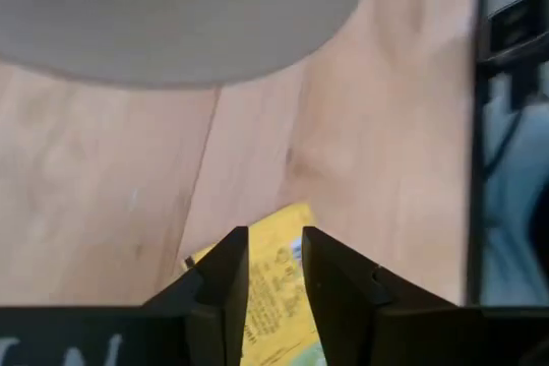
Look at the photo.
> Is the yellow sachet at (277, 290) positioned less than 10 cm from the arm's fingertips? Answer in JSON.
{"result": true}
